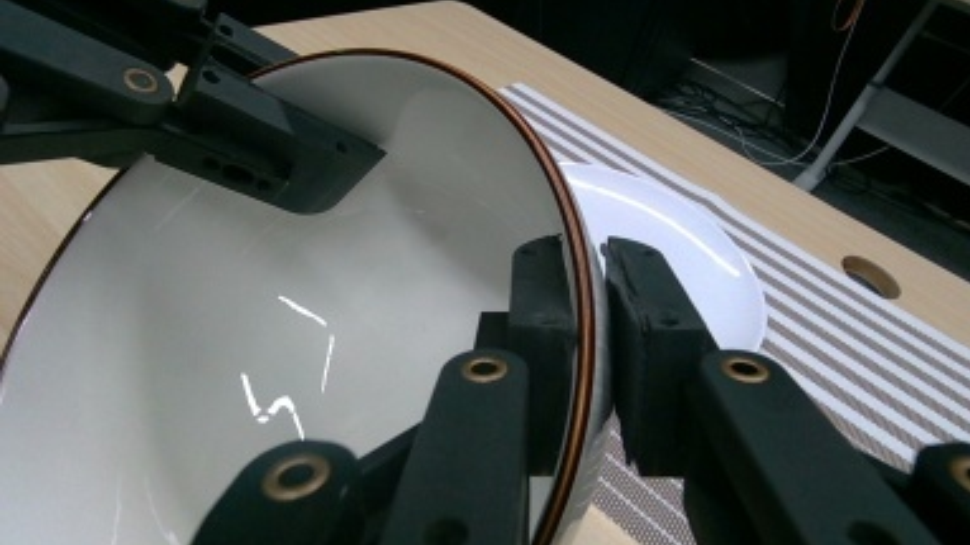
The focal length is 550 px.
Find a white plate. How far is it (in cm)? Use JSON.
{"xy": [636, 211], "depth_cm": 41.2}
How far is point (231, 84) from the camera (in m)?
0.108
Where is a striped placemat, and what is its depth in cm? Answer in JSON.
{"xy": [882, 368], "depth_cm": 36.8}
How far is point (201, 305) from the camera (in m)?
0.147
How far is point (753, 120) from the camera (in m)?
2.243
